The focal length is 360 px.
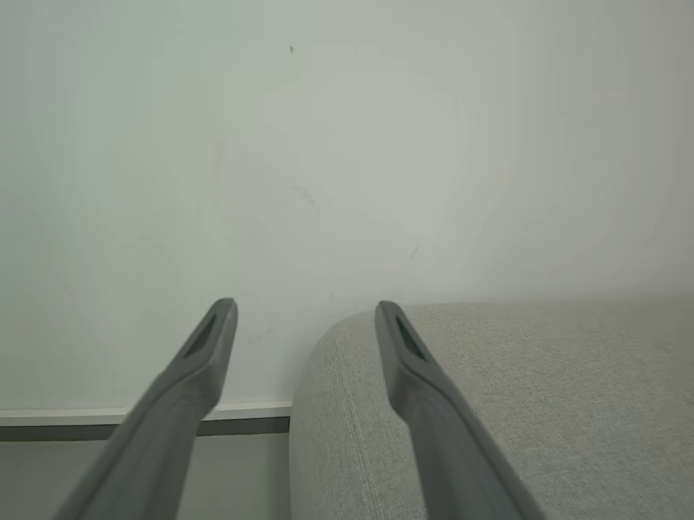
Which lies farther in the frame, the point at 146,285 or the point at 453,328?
the point at 146,285

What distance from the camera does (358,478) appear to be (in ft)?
0.740

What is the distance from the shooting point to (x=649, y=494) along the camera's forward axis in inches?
7.59

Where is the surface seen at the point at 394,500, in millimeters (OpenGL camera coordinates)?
(28, -146, -203)

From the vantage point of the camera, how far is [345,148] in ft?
1.482

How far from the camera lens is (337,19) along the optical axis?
398 mm

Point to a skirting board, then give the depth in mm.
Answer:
(30,419), 491 mm

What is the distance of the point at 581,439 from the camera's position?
0.228 m

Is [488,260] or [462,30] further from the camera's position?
[488,260]

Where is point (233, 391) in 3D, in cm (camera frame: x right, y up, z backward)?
(-19.6, -22.5, -56.7)

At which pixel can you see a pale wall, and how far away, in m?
[282, 144], 0.435 m

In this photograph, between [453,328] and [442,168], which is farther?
[442,168]

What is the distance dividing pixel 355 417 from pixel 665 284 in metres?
0.657

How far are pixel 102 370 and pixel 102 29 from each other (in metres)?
0.462

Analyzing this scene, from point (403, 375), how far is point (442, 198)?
1.481 feet

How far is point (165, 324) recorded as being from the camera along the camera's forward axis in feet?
1.614

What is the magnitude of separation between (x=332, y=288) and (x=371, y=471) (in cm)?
31.8

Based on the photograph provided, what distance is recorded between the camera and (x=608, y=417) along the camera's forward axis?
0.244 m

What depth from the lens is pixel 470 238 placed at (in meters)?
0.537
